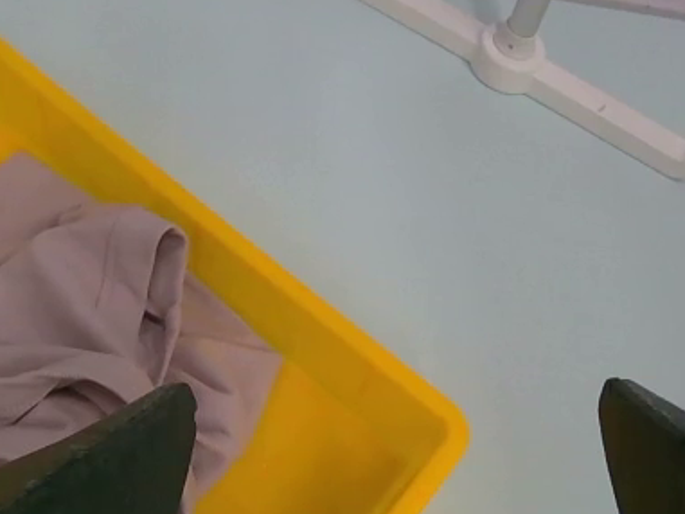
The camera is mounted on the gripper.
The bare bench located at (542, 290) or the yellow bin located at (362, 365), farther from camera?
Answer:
The bare bench.
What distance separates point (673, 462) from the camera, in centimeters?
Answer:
10.3 centimeters.
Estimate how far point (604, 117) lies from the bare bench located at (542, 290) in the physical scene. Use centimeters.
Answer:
17.8 centimeters.
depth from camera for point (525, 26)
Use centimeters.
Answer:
55.4 centimeters.
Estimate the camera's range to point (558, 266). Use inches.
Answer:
19.2 inches.
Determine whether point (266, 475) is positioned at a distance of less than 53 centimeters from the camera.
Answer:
Yes.
